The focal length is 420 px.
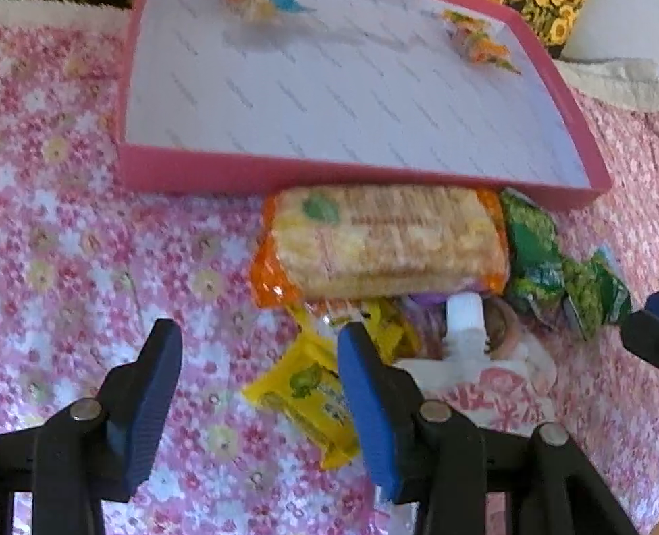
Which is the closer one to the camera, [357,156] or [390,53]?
[357,156]

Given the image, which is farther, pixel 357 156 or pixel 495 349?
pixel 357 156

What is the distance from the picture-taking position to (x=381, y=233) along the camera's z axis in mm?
143

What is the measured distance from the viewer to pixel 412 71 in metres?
0.23

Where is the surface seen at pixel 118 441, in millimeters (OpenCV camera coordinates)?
(-39, 35, 68)

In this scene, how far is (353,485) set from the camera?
14.3 cm

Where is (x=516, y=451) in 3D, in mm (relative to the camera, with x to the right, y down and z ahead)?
(40, 39, 75)

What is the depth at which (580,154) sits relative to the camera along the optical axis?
0.794 ft

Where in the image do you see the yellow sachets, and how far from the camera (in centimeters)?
[308,392], 13.5 centimeters

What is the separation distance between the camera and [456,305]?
0.16 m

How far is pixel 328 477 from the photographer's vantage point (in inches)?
5.55

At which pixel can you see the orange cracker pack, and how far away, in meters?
[382,243], 0.140 meters

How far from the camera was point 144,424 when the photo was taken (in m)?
0.08

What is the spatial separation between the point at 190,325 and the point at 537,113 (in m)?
0.28

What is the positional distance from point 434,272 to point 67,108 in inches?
6.80

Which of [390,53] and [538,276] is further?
[390,53]

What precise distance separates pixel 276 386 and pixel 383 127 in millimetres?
139

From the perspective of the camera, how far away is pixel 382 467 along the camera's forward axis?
76 millimetres

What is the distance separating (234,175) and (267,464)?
0.11 meters
